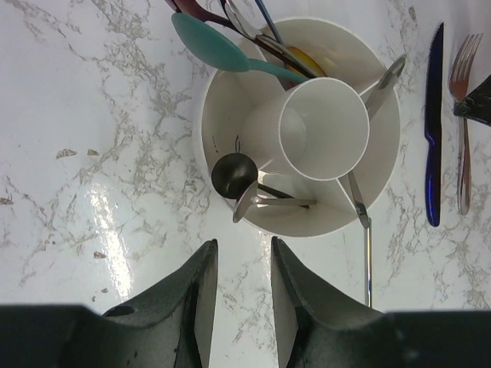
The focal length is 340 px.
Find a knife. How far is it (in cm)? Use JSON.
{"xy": [434, 89], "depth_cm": 35.3}
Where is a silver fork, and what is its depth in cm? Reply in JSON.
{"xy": [462, 64], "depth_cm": 36.0}
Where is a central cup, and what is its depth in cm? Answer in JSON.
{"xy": [309, 132], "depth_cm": 29.0}
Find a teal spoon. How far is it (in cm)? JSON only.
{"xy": [206, 43], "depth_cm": 15.8}
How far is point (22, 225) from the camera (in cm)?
27.8
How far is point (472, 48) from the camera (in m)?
0.361
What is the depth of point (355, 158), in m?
0.214
